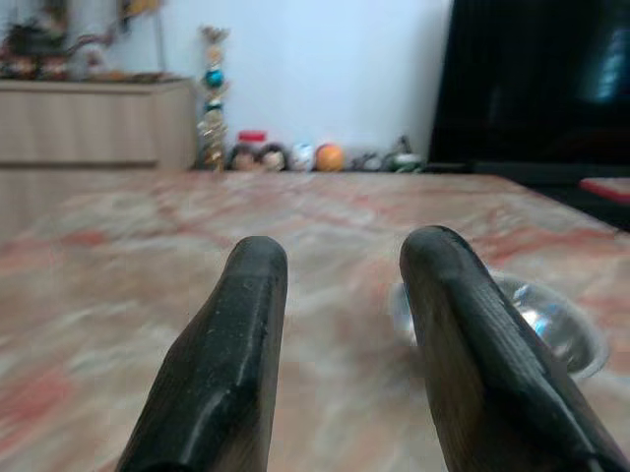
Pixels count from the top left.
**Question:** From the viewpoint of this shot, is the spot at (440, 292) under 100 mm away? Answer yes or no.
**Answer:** Yes.

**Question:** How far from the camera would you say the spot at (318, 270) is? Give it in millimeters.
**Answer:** 456

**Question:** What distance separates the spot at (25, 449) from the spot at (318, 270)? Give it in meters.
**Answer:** 0.293

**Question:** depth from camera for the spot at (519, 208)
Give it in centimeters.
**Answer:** 72.6

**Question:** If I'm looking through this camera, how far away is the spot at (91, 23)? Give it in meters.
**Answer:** 1.064

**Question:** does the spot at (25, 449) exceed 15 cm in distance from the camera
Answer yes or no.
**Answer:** Yes.

